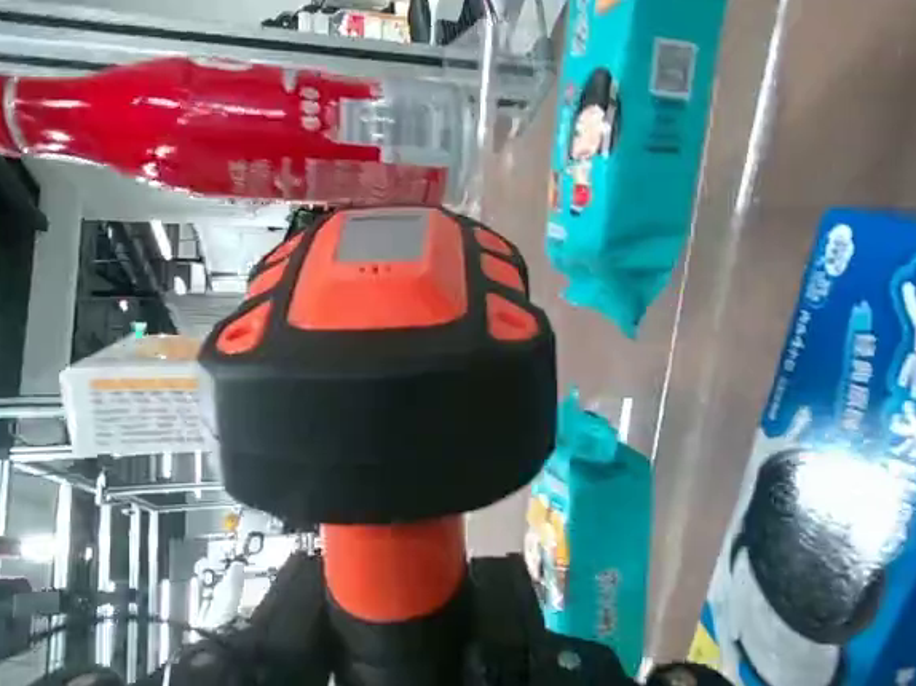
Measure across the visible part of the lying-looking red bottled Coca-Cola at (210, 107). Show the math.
Actual size ≈ 4.9 cm
Edge pixels: (203, 193), (214, 59)
Size in the image = √((214 - 203)² + (193 - 59)²) = 134 px
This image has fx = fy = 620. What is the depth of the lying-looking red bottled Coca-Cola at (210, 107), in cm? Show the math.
Depth = focal length · actual size / size in the image = 620 · 4.9 / 134 = 22.7 cm
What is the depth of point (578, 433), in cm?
22.1
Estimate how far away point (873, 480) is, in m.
0.147
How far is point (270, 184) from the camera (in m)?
0.240
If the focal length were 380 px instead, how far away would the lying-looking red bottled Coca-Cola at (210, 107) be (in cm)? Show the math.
Depth = focal length · actual size / size in the image = 380 · 4.9 / 134 = 13.9 cm
